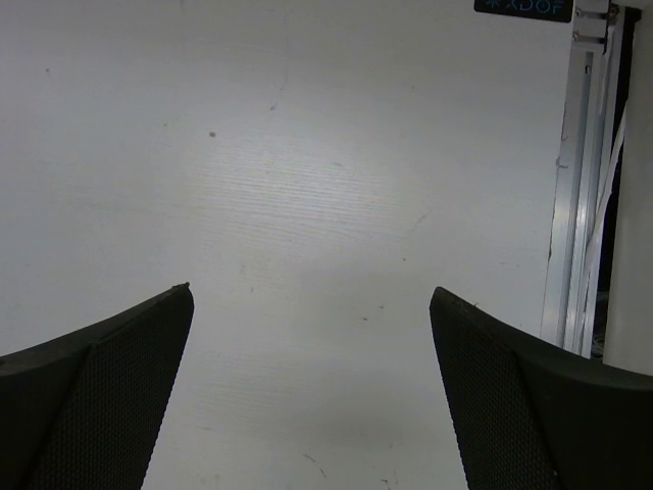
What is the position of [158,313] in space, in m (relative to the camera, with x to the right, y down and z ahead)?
(-0.051, 0.019, 0.120)

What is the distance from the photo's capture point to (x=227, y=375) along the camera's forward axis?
17.18 inches

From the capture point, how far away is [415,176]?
0.44m

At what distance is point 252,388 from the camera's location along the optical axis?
435 millimetres

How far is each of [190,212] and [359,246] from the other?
192 millimetres

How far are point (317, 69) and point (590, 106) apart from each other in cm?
32.3

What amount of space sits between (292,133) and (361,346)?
24.8 centimetres

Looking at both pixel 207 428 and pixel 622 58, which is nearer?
pixel 207 428

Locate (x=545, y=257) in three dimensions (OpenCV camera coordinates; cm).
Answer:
(24.0, 0.7, 43.5)

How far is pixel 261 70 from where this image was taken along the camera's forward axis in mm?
450

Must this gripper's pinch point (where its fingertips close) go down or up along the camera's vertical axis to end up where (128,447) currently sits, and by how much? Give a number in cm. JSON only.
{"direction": "down", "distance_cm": 3.4}

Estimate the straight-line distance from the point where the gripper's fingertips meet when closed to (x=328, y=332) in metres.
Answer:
0.30

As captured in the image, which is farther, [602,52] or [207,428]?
[602,52]

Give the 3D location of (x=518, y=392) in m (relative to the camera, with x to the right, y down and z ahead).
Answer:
(0.040, 0.029, 0.082)

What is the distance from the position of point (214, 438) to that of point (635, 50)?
0.67 metres

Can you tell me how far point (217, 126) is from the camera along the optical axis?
0.45m

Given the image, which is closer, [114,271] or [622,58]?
[114,271]

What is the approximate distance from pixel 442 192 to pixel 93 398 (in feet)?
1.34

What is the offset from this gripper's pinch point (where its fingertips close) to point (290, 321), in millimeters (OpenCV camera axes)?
(-34, 60, 288)

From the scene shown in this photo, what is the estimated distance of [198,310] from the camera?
17.33 inches

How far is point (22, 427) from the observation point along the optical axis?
0.221 ft

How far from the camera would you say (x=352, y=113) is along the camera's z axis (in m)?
0.45

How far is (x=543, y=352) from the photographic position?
0.284 feet

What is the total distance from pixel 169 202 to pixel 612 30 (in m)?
0.56

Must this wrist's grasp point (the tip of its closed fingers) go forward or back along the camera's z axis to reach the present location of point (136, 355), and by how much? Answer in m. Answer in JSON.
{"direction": "back", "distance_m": 0.043}
